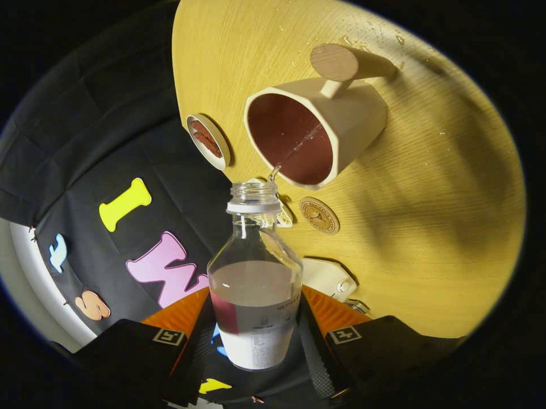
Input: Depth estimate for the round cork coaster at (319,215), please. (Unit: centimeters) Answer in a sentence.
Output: The estimated depth of the round cork coaster at (319,215) from the camera is 34.0 centimeters.
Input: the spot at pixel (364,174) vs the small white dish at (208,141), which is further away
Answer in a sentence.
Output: Of the spot at pixel (364,174) and the small white dish at (208,141), the more remote from the camera is the small white dish at (208,141).
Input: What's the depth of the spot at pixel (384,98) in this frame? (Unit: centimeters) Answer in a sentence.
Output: The estimated depth of the spot at pixel (384,98) from the camera is 11.7 centimeters.
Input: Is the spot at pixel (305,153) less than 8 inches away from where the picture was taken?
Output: Yes
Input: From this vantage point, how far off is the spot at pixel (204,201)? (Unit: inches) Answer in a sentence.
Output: Measured from the camera, the spot at pixel (204,201) is 27.3 inches away.
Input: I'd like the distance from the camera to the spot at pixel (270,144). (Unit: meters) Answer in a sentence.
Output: Looking through the camera, the spot at pixel (270,144) is about 0.144 meters away.
